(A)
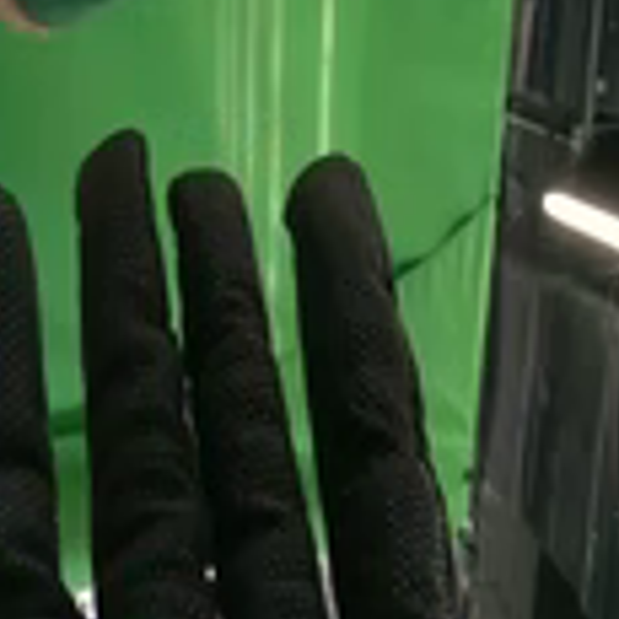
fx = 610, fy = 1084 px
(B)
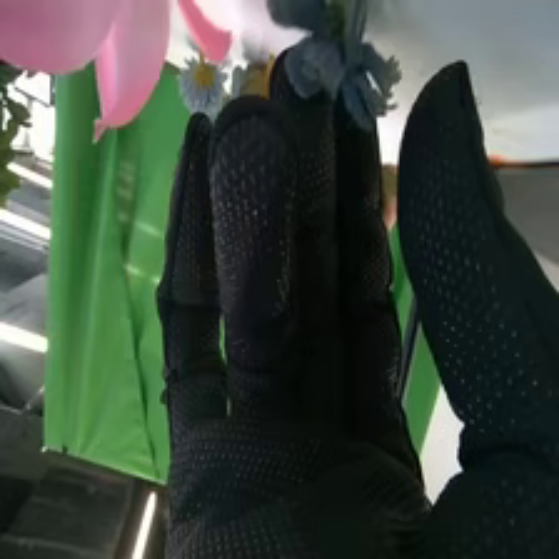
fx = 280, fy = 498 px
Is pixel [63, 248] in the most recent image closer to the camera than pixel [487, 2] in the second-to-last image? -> yes
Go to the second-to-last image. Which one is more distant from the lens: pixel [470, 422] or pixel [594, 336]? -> pixel [594, 336]
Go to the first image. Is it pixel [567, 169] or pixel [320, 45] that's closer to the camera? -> pixel [320, 45]
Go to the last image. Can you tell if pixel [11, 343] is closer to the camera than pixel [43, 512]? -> no
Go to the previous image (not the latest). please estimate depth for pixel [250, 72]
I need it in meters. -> 1.43
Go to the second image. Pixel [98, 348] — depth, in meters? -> 1.24
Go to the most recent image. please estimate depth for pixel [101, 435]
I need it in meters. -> 1.29
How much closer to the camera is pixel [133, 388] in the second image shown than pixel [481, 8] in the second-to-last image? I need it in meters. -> 0.24
